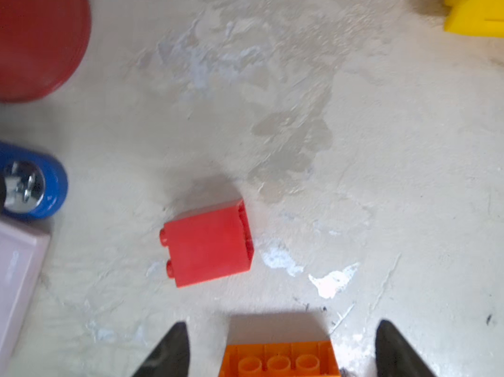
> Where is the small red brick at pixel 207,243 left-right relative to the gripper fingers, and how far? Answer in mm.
I'd say 38 mm to the left.
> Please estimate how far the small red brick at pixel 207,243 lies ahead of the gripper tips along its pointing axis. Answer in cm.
Still 6.0 cm.
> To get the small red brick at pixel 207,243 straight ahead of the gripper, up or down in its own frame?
The gripper should go down.
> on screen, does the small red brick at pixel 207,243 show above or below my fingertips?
In the picture, the small red brick at pixel 207,243 is above the fingertips.
